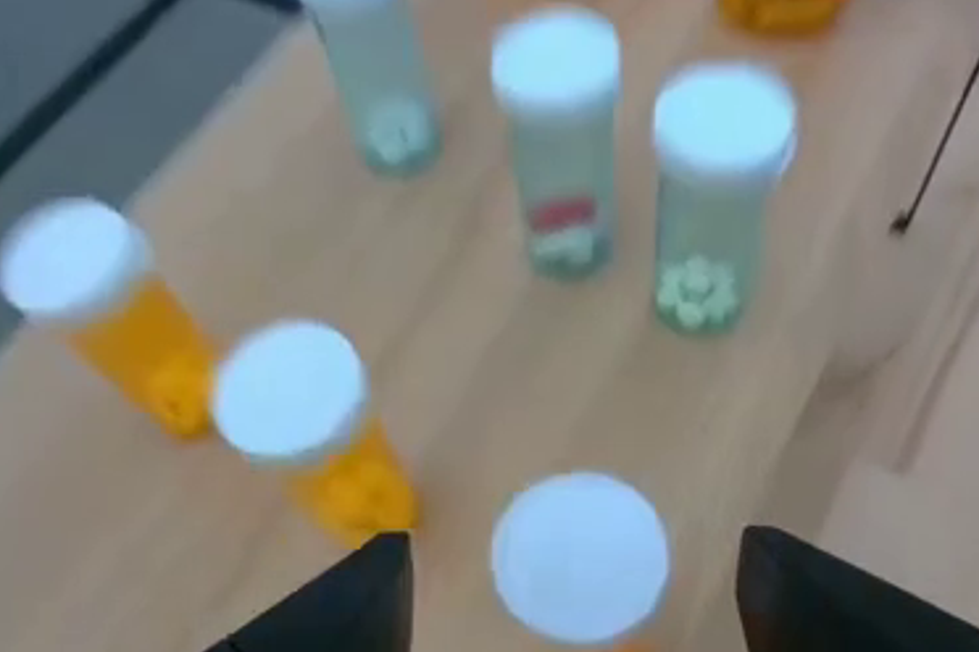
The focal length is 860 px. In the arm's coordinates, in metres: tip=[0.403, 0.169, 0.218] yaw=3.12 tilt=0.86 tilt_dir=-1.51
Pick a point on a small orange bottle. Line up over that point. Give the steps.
Small orange bottle: pixel (580, 579)
Going straight down, the gripper lands at: (577, 610)
Offset right in the image: about 0.001 m
Offset up in the image: about 0.004 m
Image right, in the arm's axes = (cos(yaw), sin(yaw)) = (cos(3.12), sin(3.12)) = (-1.000, 0.022)
Image up, in the arm's axes = (-sin(yaw), cos(yaw)) = (-0.022, -1.000)
Move = offset right * image right + offset up * image up = 0.001 * (-1.000, 0.022) + 0.004 * (-0.022, -1.000) = (-0.001, -0.004) m
Target = tip + move = (0.403, 0.169) + (-0.001, -0.004) = (0.402, 0.165) m
Length of the move = sqrt((-0.001)^2 + (-0.004)^2) = 0.004 m
Already lined up (within 0.02 m)? 0.004 < 0.02, so yes
